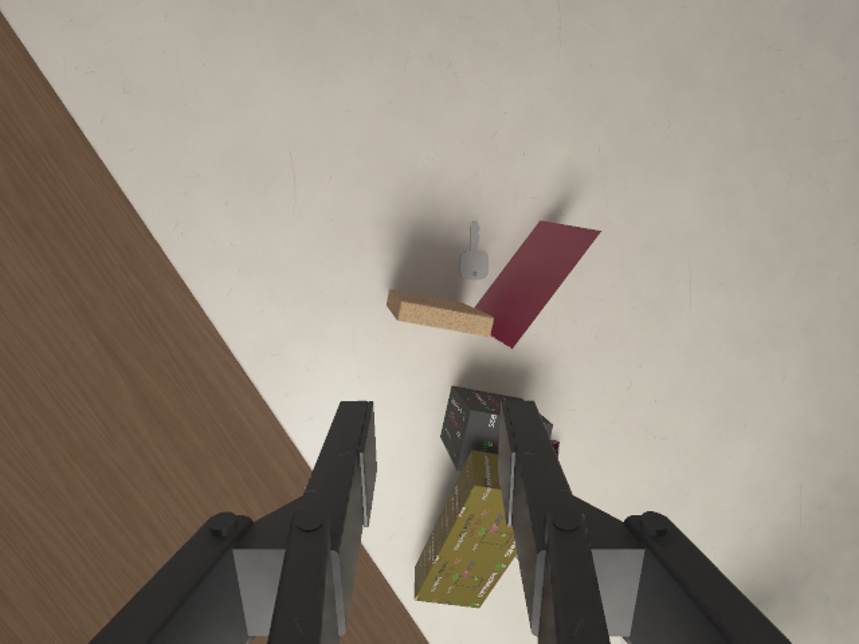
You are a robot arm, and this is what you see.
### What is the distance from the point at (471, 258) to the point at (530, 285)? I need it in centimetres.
6.0

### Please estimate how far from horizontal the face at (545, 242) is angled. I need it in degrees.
78

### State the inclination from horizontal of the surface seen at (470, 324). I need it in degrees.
0

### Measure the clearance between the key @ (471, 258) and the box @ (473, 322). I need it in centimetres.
1.9

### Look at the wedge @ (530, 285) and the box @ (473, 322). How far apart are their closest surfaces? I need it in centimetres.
0.5

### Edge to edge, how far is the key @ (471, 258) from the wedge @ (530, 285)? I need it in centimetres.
0.8

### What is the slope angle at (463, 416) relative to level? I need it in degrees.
89

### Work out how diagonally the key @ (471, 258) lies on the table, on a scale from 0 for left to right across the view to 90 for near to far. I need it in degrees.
89

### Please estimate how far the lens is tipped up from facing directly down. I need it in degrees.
11

